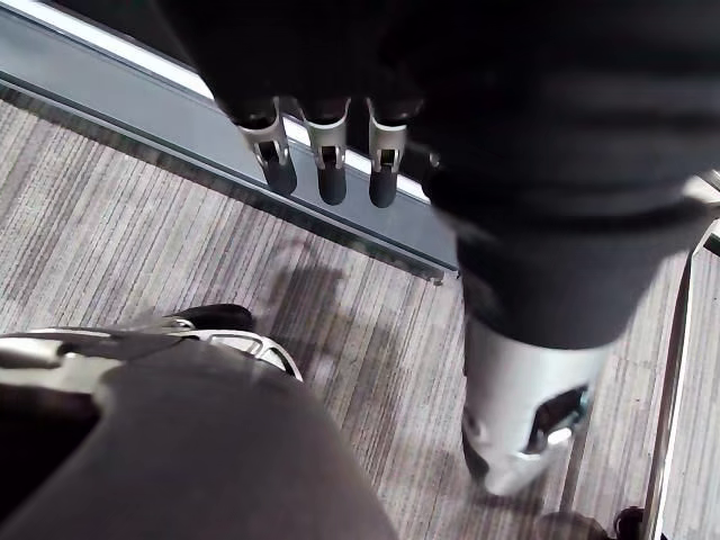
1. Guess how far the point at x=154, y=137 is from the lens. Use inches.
Somewhere near 16.2 inches.
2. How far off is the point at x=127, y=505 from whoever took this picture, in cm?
I'd say 8.4 centimetres.
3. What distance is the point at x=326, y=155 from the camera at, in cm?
15.7 centimetres.
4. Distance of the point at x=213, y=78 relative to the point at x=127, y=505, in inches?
About 4.1 inches apart.
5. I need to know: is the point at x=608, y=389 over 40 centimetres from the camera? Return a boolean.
true
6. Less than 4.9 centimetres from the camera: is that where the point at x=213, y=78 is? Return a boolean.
false
